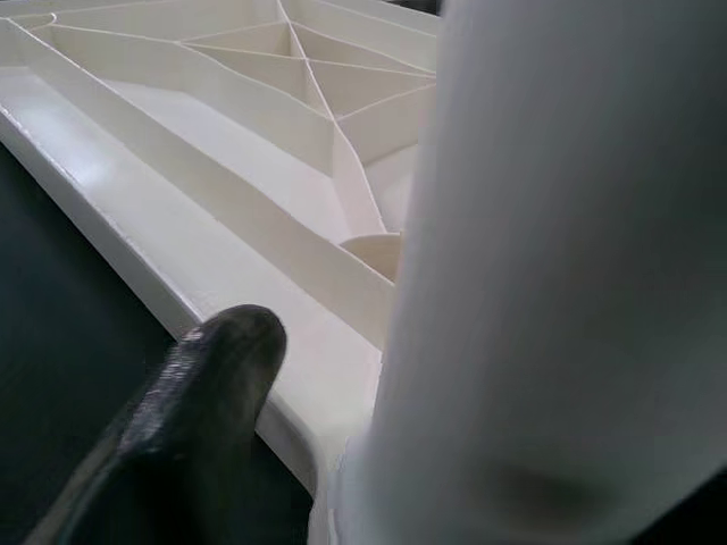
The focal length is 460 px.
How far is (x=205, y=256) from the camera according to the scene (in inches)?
5.99

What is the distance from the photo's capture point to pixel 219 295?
14.0 cm

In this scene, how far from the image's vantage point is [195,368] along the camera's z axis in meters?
0.069

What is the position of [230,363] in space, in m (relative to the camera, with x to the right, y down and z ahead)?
(-0.021, 0.015, 0.074)

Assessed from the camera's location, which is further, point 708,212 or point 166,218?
point 166,218

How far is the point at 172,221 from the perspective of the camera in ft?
0.541

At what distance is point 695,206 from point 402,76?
0.757 ft

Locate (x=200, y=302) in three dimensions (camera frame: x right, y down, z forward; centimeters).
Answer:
(-5.0, 1.0, 14.0)

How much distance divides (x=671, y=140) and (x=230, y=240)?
0.437ft

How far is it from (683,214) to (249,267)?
120 mm

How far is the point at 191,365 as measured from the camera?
6.9 centimetres

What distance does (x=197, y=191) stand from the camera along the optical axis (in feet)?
0.565

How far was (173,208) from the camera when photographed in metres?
0.171

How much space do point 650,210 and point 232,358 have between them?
0.217 ft

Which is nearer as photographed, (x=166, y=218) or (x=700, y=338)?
(x=700, y=338)

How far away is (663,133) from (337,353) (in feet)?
0.298

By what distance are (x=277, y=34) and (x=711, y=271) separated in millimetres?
317

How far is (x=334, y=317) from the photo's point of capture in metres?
0.136

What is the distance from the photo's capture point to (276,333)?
0.085m

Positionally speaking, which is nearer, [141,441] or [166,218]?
[141,441]

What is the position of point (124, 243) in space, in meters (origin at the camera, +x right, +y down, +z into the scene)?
(-0.078, -0.009, 0.148)
